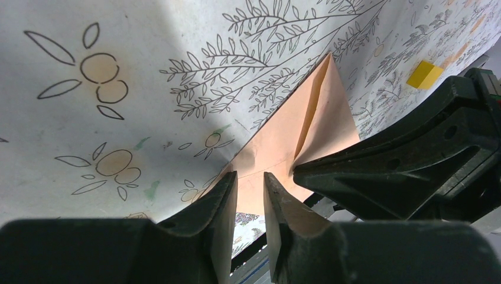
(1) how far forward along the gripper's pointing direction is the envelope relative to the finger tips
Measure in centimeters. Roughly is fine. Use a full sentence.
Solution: Counting only the direction the gripper points, the envelope is ahead of the jaw tips by 4 cm.
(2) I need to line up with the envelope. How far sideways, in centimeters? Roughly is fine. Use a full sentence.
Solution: With respect to the gripper tips, the lateral displacement of the envelope is 4 cm right.
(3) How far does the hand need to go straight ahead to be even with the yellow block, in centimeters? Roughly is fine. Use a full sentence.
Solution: The gripper's remaining advance to be level with the yellow block is 13 cm.
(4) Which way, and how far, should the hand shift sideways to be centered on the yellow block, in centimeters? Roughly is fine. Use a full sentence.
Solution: Compared with the fingertips, the yellow block sits off to the side by 17 cm right.
